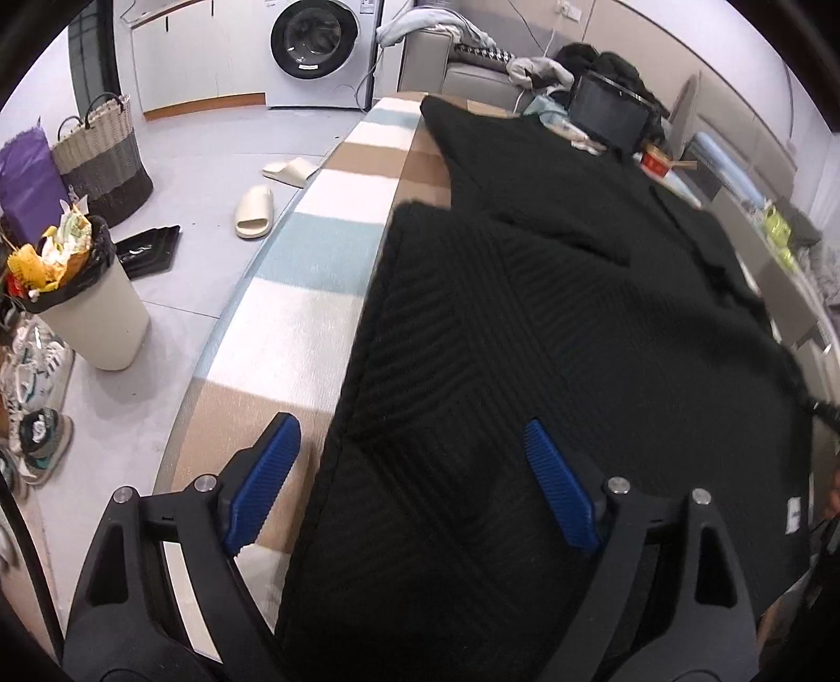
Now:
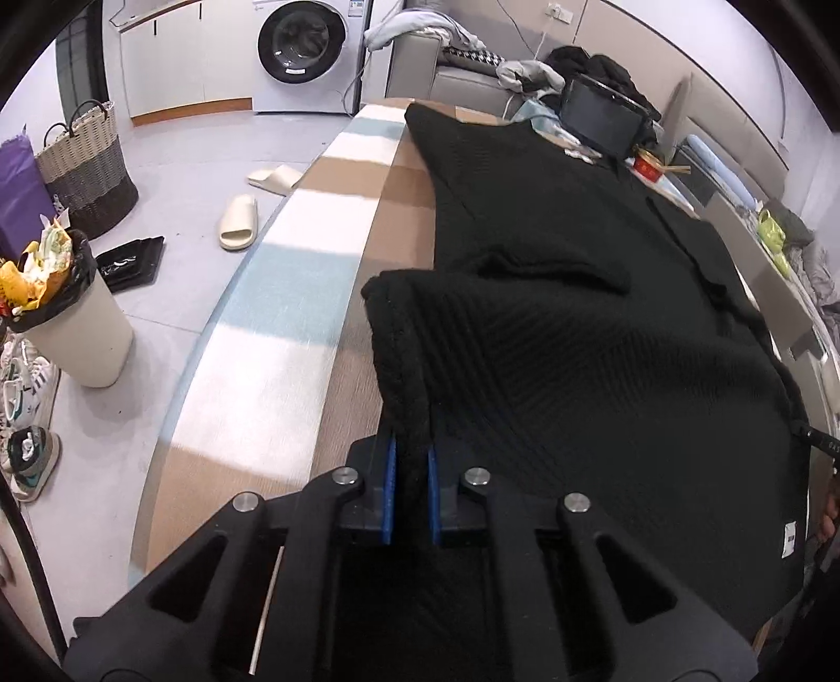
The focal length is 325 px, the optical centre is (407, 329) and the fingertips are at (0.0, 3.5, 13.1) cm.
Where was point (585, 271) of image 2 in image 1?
[588, 244]
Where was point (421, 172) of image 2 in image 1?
[436, 157]
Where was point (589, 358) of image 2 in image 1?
[597, 301]
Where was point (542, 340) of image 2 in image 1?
[556, 277]
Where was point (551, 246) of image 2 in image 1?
[555, 218]
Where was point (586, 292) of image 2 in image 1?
[587, 258]
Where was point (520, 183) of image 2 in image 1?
[527, 167]
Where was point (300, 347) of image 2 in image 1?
[331, 296]
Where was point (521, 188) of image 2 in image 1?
[529, 171]
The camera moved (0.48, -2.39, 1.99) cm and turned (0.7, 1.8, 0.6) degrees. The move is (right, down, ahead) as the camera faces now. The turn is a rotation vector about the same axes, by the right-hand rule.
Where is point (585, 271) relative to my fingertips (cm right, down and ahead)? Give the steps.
Match in image 1: (588, 244)
Lens distortion: too large to triangulate
Depth by eye ≈ 19.2 cm
Right of the camera ≈ 12.0 cm
Down from the camera ≈ -3.9 cm
Offset = (right, down, depth) − fingertips = (12.0, -3.9, 19.2) − (0.0, 3.5, 13.1) = (12.0, -7.4, 6.1) cm
Would closing now pinch that exact spot? no
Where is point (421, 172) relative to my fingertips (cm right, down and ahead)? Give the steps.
Match in image 1: (436, 157)
Lens distortion: too large to triangulate
Depth by eye ≈ 26.8 cm
Right of the camera ≈ 1.3 cm
Down from the camera ≈ -14.1 cm
Offset = (right, down, depth) − fingertips = (1.3, -14.1, 26.8) − (0.0, 3.5, 13.1) = (1.3, -17.6, 13.7) cm
Would closing now pinch that exact spot? no
